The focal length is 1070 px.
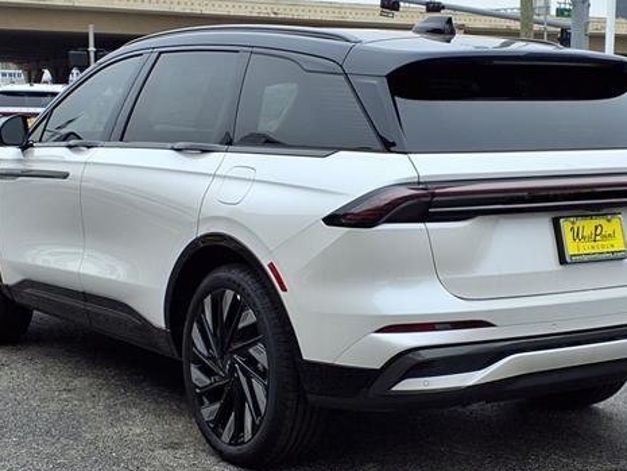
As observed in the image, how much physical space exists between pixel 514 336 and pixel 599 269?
1.51ft

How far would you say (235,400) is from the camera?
13.7 ft

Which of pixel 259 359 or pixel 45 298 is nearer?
pixel 259 359

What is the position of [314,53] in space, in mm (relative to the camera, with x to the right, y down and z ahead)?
(5, -701, 4139)

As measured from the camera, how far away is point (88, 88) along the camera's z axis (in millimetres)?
5610

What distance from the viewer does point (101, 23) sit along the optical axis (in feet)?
195

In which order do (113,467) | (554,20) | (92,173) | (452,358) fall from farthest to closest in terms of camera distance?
1. (554,20)
2. (92,173)
3. (113,467)
4. (452,358)

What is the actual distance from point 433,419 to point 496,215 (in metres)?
1.52

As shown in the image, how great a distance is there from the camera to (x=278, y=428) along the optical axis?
3.91 meters

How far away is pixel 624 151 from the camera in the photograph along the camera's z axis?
401 cm

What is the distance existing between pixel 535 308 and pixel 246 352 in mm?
1112

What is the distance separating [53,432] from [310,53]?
6.52 feet

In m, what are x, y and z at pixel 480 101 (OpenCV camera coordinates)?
(0.61, -0.49, 3.90)

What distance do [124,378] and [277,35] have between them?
2123 millimetres

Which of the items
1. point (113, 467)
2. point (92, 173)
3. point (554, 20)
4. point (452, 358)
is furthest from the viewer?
point (554, 20)

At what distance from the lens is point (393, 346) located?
351 cm

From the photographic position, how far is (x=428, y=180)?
139 inches

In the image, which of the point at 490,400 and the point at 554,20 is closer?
the point at 490,400

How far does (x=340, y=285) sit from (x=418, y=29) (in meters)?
1.38

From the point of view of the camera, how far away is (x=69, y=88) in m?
5.79

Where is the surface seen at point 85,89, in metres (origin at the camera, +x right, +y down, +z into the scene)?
(-1.19, -0.76, 5.63)

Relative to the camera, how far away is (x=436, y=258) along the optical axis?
3.52 m
